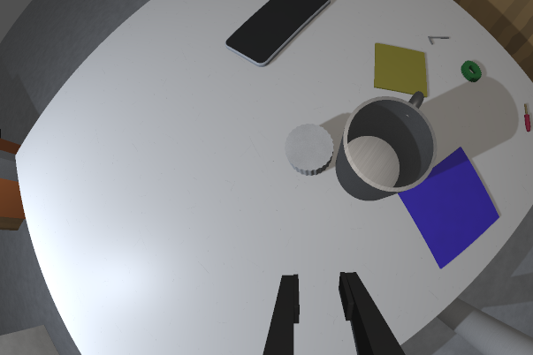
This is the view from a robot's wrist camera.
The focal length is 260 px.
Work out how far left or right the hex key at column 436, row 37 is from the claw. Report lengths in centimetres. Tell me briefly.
Roughly 19.0 cm right.
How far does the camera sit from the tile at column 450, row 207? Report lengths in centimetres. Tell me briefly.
Roughly 24.4 cm.
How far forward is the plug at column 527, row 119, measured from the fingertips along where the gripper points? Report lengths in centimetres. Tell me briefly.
17.4 cm.
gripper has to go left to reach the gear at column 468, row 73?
No
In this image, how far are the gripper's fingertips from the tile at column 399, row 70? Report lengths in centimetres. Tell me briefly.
Estimated at 28.0 cm.
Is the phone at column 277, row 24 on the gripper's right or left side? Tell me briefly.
Left, I think.
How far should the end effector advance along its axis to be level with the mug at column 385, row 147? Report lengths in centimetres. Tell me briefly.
Still 18.1 cm.
